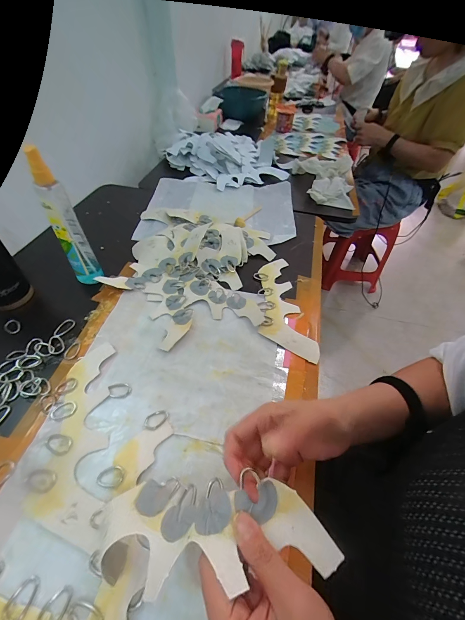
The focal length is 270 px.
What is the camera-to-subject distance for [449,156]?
1.060 meters

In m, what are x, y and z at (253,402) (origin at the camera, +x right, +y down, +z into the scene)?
(0.028, 0.122, 0.355)

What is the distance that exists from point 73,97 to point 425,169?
134.7cm

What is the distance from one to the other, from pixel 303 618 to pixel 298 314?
0.351 metres

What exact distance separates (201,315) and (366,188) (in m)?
1.175

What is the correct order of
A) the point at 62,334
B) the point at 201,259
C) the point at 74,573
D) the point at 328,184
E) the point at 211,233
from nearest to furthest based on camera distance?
1. the point at 74,573
2. the point at 62,334
3. the point at 201,259
4. the point at 211,233
5. the point at 328,184

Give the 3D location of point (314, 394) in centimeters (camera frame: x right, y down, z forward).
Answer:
(11.1, 11.5, 36.3)

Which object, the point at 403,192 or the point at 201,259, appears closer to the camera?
the point at 201,259

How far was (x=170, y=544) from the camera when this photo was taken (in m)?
0.202

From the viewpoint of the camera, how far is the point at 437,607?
0.550ft

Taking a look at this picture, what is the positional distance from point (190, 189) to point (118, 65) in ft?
1.566

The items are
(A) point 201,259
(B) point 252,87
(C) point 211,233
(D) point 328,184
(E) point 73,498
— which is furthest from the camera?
(B) point 252,87

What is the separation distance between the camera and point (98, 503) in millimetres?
274

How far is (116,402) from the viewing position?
343 millimetres

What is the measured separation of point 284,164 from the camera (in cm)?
87.4

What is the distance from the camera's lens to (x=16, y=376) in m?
0.364

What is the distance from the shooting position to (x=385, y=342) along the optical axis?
138.5 centimetres

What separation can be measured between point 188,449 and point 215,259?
1.075 ft

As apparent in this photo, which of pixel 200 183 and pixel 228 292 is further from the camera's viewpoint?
pixel 200 183

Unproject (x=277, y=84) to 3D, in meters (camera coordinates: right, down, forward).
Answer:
(0.220, -1.110, 1.322)

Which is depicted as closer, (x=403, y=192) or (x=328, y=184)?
(x=328, y=184)

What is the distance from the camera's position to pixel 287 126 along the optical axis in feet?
3.541

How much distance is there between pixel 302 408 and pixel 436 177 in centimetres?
140.9
